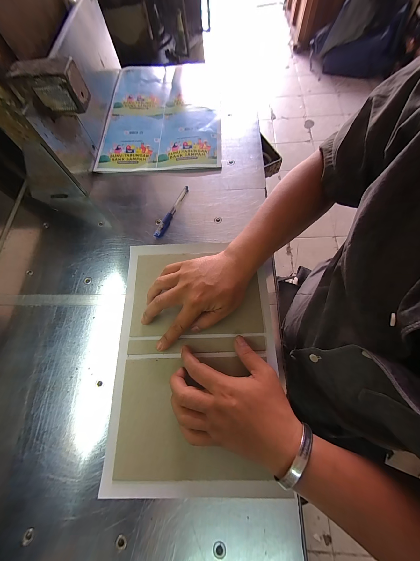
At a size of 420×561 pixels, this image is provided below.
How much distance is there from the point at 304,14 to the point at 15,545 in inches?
117.26

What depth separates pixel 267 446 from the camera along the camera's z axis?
0.220m

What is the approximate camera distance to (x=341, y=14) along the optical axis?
1.348 metres

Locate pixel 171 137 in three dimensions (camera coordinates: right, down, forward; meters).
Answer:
(-0.101, -0.378, 0.538)

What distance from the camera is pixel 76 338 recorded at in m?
0.376

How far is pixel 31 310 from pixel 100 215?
0.240 metres

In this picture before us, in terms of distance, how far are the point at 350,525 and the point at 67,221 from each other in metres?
0.654

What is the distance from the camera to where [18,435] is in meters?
0.325

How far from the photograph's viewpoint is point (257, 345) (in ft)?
1.006

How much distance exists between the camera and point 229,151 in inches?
20.27

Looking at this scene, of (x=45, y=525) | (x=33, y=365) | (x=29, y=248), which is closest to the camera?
(x=45, y=525)

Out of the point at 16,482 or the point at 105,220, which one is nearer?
the point at 16,482

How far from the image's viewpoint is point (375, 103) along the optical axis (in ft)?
0.733

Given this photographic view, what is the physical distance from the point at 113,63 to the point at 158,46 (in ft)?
4.336

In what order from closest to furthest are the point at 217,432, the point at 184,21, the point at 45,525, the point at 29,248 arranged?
1. the point at 217,432
2. the point at 45,525
3. the point at 29,248
4. the point at 184,21

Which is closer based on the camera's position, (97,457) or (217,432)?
(217,432)

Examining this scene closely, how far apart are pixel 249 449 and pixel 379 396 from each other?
0.161m

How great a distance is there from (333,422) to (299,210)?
374 millimetres

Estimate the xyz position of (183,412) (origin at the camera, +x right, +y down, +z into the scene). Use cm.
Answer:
(-3.3, 16.1, 24.9)

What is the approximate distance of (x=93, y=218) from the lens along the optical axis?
1.538ft

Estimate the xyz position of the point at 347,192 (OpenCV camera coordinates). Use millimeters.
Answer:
(186, -119, 275)

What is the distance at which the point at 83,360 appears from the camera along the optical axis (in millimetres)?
362
